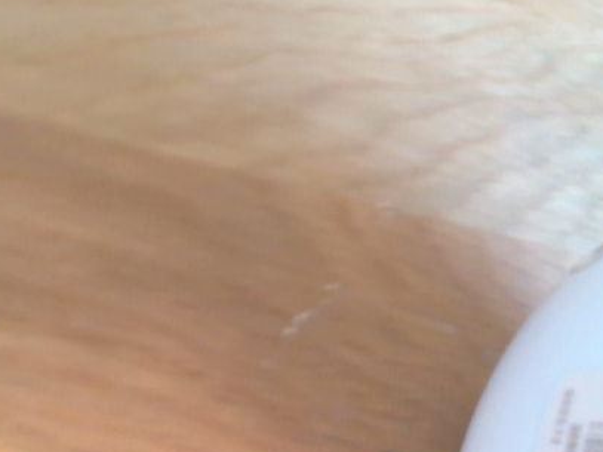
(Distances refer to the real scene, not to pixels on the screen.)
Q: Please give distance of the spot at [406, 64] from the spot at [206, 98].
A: 4.6 cm
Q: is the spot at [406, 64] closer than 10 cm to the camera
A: No
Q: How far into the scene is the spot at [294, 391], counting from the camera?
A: 15.3 cm
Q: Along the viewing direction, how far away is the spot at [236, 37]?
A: 15.5 cm
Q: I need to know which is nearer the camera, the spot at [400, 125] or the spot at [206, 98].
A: The spot at [206, 98]
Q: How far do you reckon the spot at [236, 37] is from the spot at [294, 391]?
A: 6.2 cm
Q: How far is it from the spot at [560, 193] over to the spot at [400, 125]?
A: 4.4 cm
